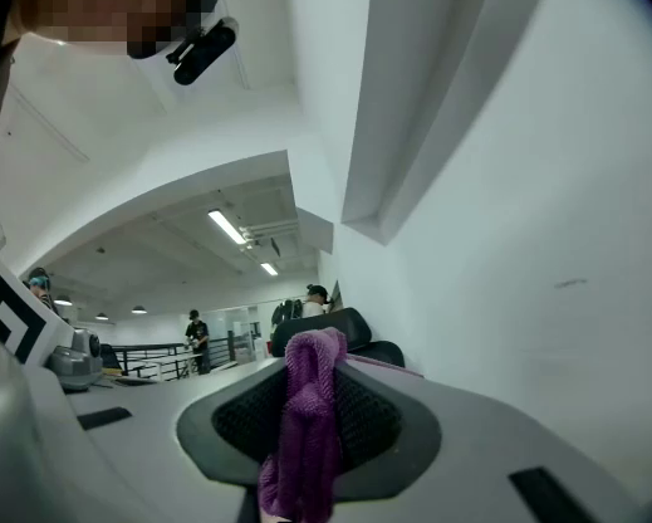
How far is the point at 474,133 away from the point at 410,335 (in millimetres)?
667

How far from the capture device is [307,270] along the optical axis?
5.751m

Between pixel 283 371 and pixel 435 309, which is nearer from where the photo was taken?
pixel 283 371

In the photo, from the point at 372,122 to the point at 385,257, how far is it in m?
0.544

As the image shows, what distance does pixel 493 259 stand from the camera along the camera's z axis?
0.289 m

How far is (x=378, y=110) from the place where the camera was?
1.224 ft

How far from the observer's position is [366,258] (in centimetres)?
82.3

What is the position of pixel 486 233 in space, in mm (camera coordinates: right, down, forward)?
(298, -56, 295)

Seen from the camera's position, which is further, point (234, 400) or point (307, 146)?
point (307, 146)

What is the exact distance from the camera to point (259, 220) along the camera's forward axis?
3.639 metres

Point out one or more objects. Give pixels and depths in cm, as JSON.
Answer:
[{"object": "cloth", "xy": [308, 438], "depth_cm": 8.4}]

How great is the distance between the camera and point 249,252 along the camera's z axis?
4054 mm

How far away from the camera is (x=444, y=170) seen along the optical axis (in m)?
0.370

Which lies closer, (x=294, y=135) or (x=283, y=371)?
(x=283, y=371)

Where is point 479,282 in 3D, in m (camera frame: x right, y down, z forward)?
(0.313, 0.038, 0.331)

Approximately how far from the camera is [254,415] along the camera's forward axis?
0.227ft

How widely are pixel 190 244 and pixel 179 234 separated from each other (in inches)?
20.61

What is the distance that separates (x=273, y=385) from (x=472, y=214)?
425 millimetres
